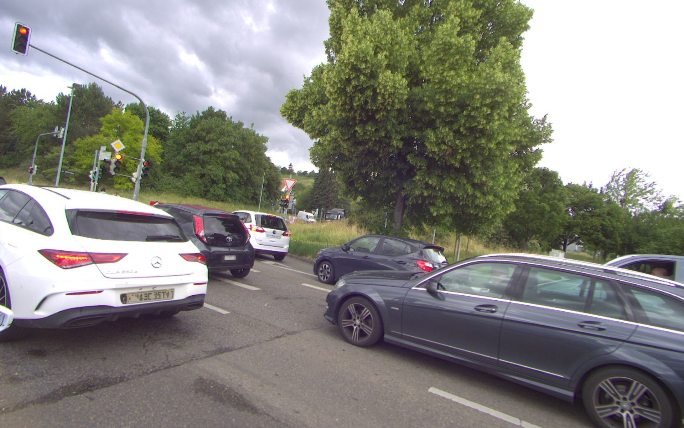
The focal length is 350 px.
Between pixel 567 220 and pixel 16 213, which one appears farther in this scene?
pixel 567 220

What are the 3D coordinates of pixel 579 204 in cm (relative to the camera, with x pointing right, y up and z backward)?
(2865, 221, -4270)

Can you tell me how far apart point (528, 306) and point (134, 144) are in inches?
2298

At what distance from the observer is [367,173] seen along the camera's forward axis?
1406 centimetres

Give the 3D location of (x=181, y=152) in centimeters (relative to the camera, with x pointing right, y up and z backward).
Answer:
(-2751, 1168, -5978)

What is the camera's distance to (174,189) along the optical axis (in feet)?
185

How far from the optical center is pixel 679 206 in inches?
1964

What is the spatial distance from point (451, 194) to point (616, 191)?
4798 cm

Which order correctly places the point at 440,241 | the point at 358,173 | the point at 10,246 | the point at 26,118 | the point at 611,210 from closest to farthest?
1. the point at 10,246
2. the point at 358,173
3. the point at 440,241
4. the point at 611,210
5. the point at 26,118

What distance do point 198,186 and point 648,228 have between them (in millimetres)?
64603

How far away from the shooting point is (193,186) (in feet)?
191

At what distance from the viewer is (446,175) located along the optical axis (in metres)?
11.0

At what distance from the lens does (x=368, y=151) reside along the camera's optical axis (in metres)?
10.8

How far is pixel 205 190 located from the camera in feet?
196

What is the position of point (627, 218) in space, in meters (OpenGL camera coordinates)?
(38.14, 0.69, -47.14)

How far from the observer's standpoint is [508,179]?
440 inches

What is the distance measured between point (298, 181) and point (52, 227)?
61.3 feet

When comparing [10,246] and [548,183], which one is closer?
[10,246]

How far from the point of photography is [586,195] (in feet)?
141

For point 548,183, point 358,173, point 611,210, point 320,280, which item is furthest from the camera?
point 611,210

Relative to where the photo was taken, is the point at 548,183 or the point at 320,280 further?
the point at 548,183

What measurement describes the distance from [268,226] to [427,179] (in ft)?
20.5

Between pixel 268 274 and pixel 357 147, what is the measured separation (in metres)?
4.57
